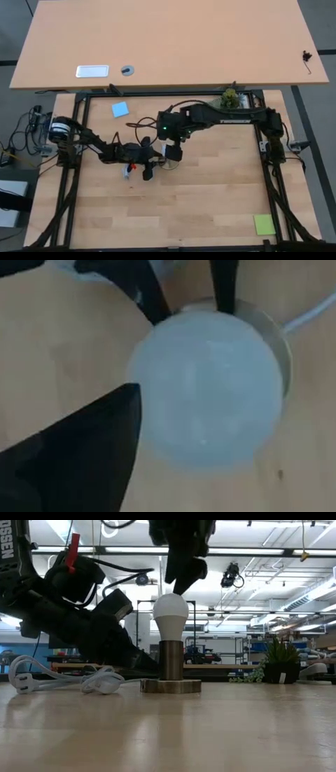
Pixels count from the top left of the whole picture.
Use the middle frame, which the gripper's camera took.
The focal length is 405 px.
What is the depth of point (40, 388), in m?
0.29
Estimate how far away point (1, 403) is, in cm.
28.9
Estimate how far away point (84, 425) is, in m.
0.08
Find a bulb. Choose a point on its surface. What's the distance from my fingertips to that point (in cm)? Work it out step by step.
Where the fingertips would meet: pixel (253, 396), depth ~ 10.9 cm
Bulb: pixel (207, 388), depth ~ 15.8 cm
Forward = object depth - fingertip depth = 15.8 - 10.9 = 4.9 cm
Right of the fingertips ~ -1.3 cm
Down from the fingertips ~ 0.5 cm
Straight-line distance = sqrt(forward**2 + right**2 + down**2) = sqrt(4.9**2 + (-1.3)**2 + 0.5**2) = 5.1 cm
